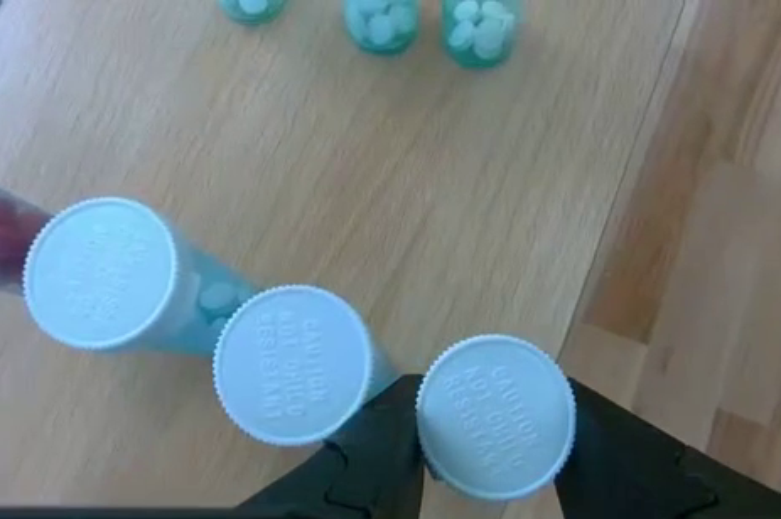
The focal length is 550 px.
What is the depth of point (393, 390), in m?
0.10
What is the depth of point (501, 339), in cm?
8.9
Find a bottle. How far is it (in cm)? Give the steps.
Location: (493, 34)
Opposite edges: (442, 34), (515, 34)
Span in pixels = 515 - 442 = 73 px
True span ≈ 2.1 cm
Depth = focal length × true span / span in pixels = 550 × 2.1 / 73 = 15.8 cm
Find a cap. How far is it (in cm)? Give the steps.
Location: (496, 405)
Opposite edges: (495, 336), (495, 499)
Span in pixels = 499 - 336 = 163 px
True span ≈ 2.5 cm
Depth = focal length × true span / span in pixels = 550 × 2.5 / 163 = 8.4 cm
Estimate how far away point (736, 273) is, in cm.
30.0
